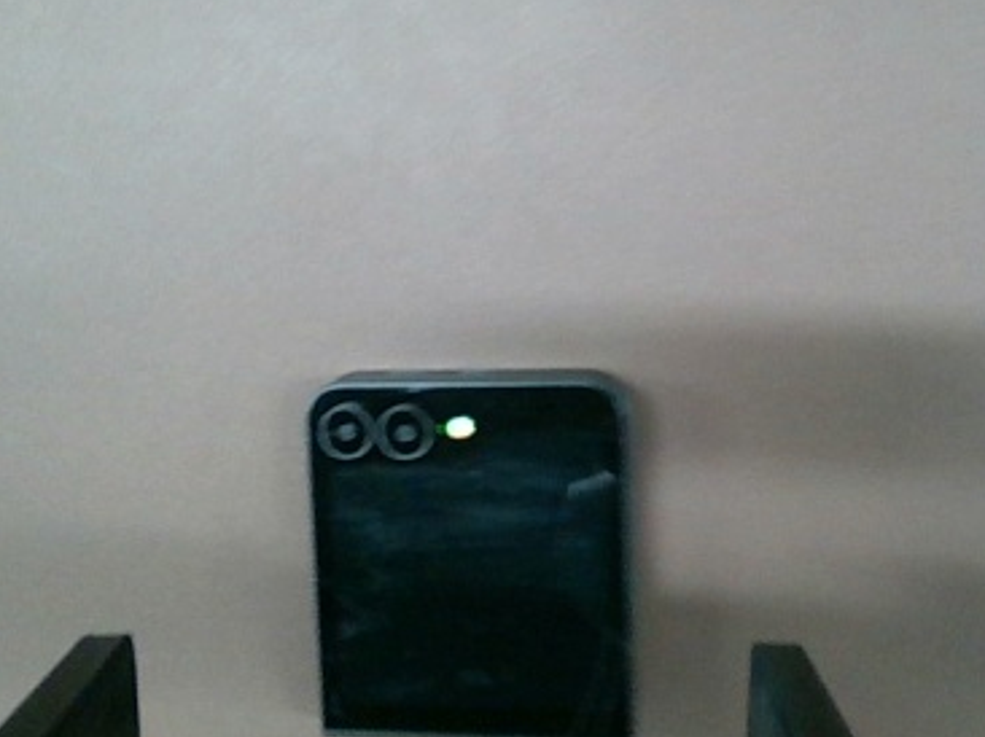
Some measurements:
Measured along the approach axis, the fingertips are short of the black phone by 72 mm.
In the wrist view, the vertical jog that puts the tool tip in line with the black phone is 7 mm up.
